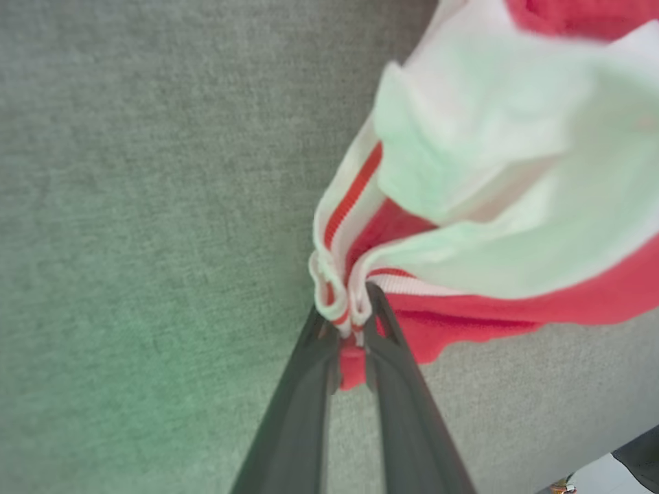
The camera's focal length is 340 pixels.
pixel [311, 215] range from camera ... 9.0 cm
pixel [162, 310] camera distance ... 8.8 cm
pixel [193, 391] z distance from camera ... 9.7 cm
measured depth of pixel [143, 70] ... 7.5 cm
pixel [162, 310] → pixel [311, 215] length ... 4.5 cm
